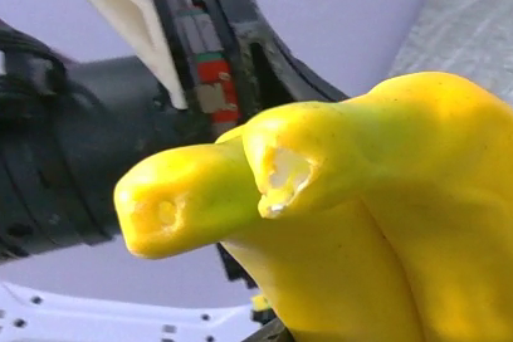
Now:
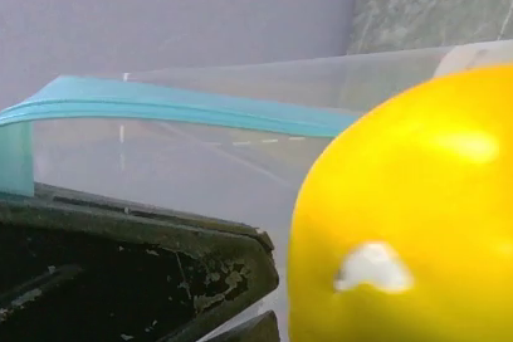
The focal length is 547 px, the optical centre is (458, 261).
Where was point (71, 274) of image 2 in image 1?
moved
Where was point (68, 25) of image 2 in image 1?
out of view
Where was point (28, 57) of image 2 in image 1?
out of view
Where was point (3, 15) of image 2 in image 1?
out of view
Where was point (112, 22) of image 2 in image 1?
out of view
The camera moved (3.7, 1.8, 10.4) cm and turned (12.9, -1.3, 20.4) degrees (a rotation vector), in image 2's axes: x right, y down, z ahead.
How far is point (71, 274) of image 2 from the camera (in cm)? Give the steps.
Same point in image 1: it moved, so can't triangulate
Estimated depth ≈ 9.8 cm
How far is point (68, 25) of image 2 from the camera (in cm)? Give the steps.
Same point in image 1: out of view, so can't triangulate
Estimated depth ≈ 47.7 cm
